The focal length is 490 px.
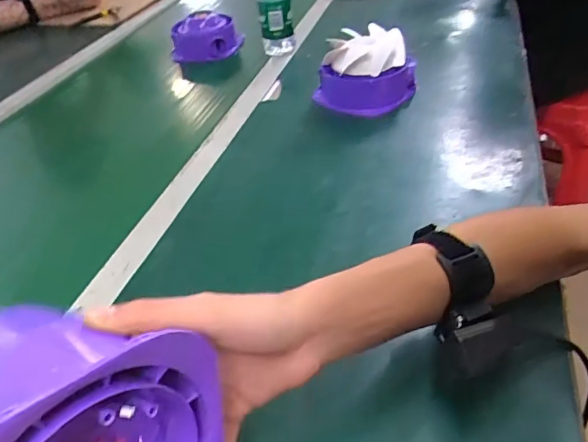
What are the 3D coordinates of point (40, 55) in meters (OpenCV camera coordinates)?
(-0.628, -0.408, 1.220)

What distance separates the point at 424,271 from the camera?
33.2 cm

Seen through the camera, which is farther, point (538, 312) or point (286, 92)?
point (286, 92)

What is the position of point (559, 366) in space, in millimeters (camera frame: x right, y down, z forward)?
(201, 110, 374)

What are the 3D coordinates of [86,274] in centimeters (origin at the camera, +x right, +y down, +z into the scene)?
(-90.0, 23.0, 213.6)

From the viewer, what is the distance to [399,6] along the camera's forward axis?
100.3 centimetres

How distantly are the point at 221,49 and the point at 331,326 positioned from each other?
0.769 meters

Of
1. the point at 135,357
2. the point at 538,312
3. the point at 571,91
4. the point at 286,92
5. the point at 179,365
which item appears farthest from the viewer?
the point at 571,91

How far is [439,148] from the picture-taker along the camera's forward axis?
60.6cm

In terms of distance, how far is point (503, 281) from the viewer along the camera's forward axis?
36.2 cm

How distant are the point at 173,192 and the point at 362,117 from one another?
11.24 inches

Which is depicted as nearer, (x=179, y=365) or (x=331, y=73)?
(x=179, y=365)

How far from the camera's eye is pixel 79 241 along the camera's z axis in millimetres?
2032

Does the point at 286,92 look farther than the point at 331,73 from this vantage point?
Yes

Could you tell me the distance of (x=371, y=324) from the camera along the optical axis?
1.029 feet

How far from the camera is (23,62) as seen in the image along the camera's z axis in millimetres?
1217

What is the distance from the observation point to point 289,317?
0.287 metres

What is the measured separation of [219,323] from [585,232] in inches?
10.79

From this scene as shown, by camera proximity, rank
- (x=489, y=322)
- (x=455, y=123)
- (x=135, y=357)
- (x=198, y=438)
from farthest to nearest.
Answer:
1. (x=455, y=123)
2. (x=489, y=322)
3. (x=198, y=438)
4. (x=135, y=357)

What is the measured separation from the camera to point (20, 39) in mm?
1184

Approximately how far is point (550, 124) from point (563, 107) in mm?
50

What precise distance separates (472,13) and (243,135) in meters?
0.545

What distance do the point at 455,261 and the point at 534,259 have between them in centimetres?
6.9
